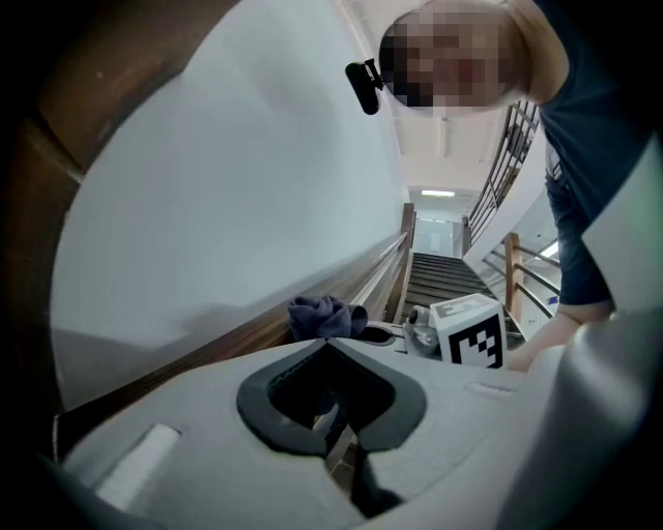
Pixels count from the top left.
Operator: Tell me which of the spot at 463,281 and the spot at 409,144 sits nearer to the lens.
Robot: spot at 463,281
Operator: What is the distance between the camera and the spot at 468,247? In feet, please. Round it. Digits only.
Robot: 9
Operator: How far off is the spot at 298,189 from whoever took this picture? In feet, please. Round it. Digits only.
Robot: 1
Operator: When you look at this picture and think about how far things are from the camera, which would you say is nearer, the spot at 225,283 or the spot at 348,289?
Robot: spot at 225,283
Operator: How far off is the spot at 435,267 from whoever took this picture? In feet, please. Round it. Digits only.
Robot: 8
